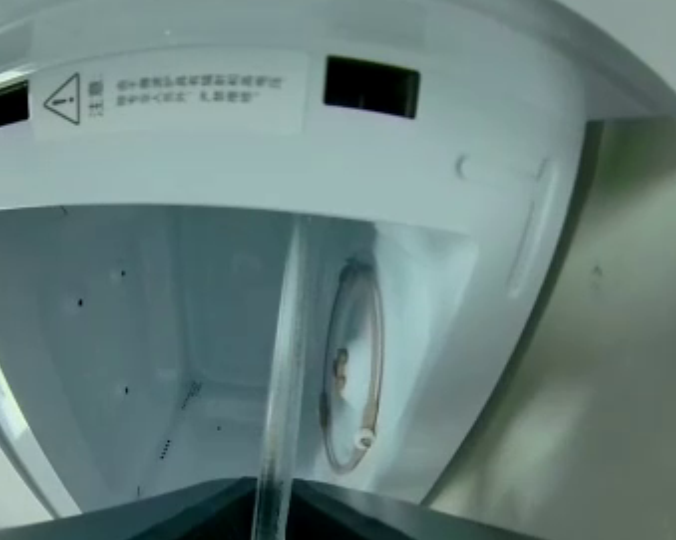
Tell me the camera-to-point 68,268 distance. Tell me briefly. 13.8 cm or so.
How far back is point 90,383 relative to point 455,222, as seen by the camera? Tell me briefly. It's 7.0 cm deeper.
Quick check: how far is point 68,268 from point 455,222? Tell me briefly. roughly 19.7 cm
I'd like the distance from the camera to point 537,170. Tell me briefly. Estimated at 8.2 cm.
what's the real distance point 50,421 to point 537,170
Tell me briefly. I'd say 23.8 cm.
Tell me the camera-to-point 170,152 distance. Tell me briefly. Its depth is about 6.9 cm.
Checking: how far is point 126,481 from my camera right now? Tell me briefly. It's roughly 18.1 cm from the lens.
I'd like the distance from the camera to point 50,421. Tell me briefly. It's roughly 10.4 cm from the lens.
